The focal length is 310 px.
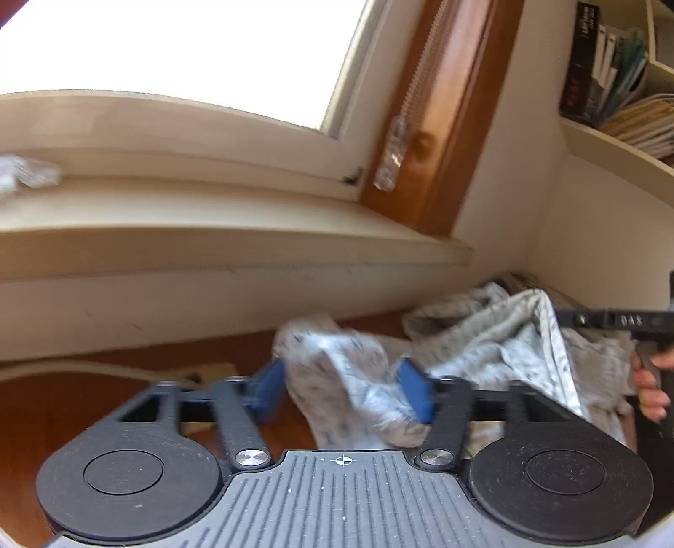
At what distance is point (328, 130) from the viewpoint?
0.343m

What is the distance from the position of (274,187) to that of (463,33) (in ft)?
0.999

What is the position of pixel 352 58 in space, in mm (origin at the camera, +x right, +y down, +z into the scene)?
(9, -275, 308)

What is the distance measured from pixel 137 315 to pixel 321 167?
0.846 ft

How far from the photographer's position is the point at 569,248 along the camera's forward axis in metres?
0.715

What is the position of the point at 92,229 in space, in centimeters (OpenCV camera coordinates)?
(-12.8, -2.9, 11.9)

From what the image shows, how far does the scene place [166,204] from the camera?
0.179 meters

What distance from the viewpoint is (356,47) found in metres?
0.301

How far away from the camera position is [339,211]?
0.315m

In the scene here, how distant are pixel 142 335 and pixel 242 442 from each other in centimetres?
19.2

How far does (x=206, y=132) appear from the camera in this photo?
0.817 feet

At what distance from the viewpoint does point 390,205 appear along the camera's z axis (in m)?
0.376

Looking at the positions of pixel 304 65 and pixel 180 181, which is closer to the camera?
pixel 180 181

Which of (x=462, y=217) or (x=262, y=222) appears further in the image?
(x=462, y=217)

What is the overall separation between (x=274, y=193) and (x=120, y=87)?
7.81 inches

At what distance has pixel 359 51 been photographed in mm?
304

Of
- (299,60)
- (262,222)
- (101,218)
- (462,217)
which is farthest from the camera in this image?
(462,217)
